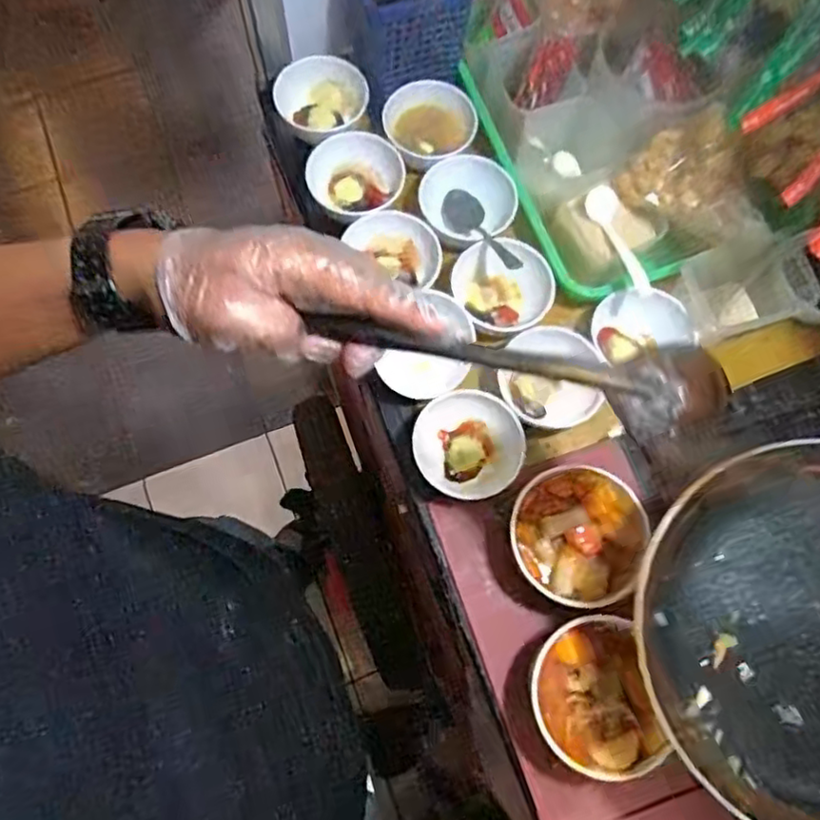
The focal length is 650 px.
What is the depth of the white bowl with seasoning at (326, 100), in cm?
66.8
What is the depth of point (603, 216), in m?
0.577
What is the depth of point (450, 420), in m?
0.540
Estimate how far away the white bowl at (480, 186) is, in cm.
64.0
